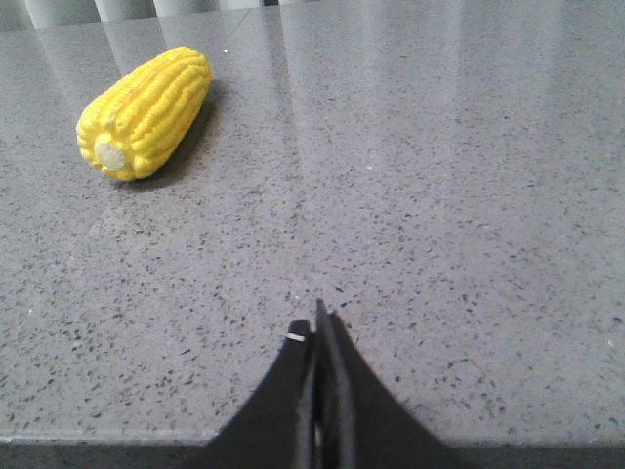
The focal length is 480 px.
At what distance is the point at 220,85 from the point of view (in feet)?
1.380

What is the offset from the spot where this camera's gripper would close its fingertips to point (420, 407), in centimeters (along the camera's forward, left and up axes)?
(3.4, -3.2, -2.6)

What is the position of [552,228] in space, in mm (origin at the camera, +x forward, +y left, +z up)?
(214, -107, -2)

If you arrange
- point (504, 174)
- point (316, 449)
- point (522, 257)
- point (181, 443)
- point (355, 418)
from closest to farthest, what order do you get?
point (355, 418) < point (316, 449) < point (181, 443) < point (522, 257) < point (504, 174)

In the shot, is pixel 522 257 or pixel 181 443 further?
pixel 522 257

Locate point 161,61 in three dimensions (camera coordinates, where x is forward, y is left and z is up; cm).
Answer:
(33.5, 10.2, 11.2)

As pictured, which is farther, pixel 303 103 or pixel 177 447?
pixel 303 103

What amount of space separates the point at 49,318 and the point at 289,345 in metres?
0.148

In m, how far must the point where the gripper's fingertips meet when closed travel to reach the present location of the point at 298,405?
0.040

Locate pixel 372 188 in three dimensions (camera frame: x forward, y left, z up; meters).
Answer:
(0.258, -0.034, 0.019)

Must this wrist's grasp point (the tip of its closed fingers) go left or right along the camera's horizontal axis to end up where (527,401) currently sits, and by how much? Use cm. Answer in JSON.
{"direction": "right", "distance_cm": 6.4}

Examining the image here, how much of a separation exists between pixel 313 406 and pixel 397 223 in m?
0.153

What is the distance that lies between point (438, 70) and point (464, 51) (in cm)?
5.2

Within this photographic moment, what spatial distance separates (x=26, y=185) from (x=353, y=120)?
0.214 metres

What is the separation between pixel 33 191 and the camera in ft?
0.968

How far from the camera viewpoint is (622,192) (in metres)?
0.230

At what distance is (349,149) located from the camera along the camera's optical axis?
0.297m

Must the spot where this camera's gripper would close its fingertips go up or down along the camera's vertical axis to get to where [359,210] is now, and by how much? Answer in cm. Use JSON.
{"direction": "up", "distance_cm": 3.8}

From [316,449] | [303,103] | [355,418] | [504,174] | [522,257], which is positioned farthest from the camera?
[303,103]

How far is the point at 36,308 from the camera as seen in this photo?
208mm

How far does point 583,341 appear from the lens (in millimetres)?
164

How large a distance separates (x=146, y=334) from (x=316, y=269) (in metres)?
0.073

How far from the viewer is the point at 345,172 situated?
0.275m

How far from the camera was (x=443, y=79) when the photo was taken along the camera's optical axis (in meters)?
0.374

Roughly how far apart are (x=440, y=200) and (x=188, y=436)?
158 mm

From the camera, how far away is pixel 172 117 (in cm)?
29.1

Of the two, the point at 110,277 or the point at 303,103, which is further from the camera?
the point at 303,103
